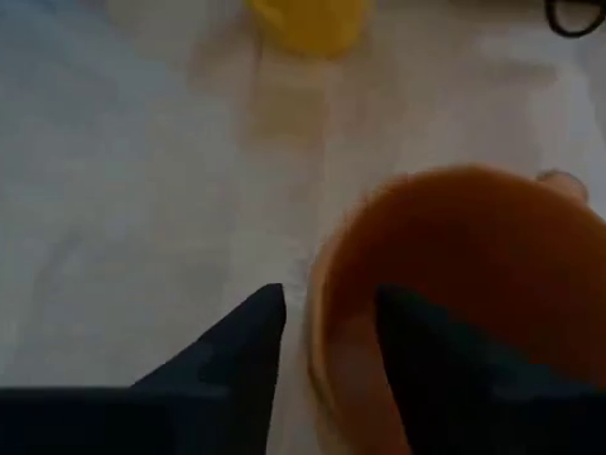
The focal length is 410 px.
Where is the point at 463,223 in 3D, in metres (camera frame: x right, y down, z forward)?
(0.049, -0.001, 0.128)

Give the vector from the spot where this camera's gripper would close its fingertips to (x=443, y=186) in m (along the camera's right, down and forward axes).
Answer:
(0.033, -0.031, 0.008)

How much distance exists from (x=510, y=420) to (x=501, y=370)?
0.011 m

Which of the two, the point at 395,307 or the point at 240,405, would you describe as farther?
the point at 395,307

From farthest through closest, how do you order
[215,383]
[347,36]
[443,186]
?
[347,36], [443,186], [215,383]

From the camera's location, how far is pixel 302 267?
20.5 cm

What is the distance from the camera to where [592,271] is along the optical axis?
0.119 metres

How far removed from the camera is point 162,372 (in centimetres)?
5.9

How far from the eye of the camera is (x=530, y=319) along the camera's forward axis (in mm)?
134

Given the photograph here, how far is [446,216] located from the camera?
127 millimetres

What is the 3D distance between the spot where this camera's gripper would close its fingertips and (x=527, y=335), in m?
0.074

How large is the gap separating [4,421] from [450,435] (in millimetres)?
63

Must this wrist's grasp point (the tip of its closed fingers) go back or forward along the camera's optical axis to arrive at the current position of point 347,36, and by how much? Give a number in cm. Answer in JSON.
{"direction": "forward", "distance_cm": 16.5}

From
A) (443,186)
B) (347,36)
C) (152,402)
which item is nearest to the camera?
(152,402)

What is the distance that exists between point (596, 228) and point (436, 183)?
0.045 m

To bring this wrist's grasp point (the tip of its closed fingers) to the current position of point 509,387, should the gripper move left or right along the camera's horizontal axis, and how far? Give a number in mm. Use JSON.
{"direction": "right", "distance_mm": 22}

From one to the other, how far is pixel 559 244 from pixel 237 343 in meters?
0.101

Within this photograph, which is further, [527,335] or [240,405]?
[527,335]

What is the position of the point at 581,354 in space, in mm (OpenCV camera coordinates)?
(80, 37, 120)

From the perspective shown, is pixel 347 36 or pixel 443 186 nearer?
pixel 443 186

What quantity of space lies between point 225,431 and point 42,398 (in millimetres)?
25

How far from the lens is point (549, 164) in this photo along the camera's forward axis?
0.260 metres

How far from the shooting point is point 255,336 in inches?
2.83

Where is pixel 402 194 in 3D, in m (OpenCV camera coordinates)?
(0.028, -0.009, 0.116)

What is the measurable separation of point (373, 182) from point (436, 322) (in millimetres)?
165

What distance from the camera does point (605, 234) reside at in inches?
4.49

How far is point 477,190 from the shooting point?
11.9cm
